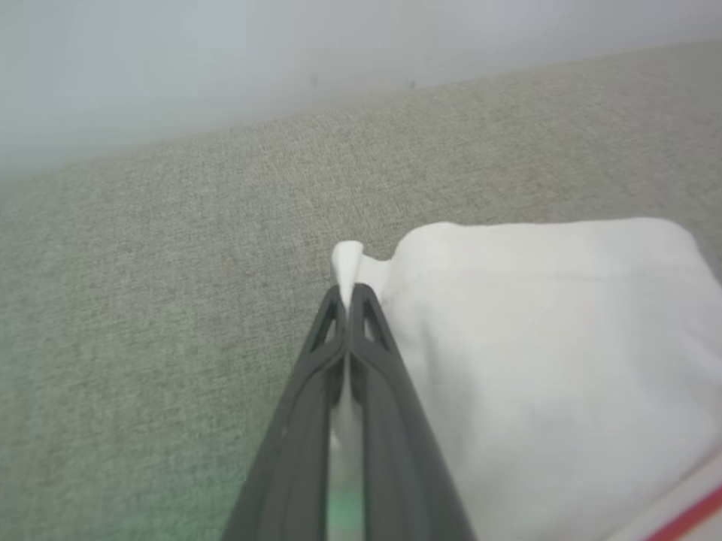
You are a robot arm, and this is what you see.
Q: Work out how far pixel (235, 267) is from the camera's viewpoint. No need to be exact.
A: 11 centimetres
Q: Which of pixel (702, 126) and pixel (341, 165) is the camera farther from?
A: pixel (702, 126)
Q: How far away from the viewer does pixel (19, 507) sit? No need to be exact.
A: 7 centimetres
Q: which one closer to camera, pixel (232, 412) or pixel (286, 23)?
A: pixel (232, 412)
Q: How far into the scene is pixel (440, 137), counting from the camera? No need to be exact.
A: 14 centimetres
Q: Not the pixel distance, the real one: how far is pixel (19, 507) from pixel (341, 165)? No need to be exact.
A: 13 centimetres
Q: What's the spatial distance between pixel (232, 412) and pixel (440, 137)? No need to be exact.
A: 12 centimetres
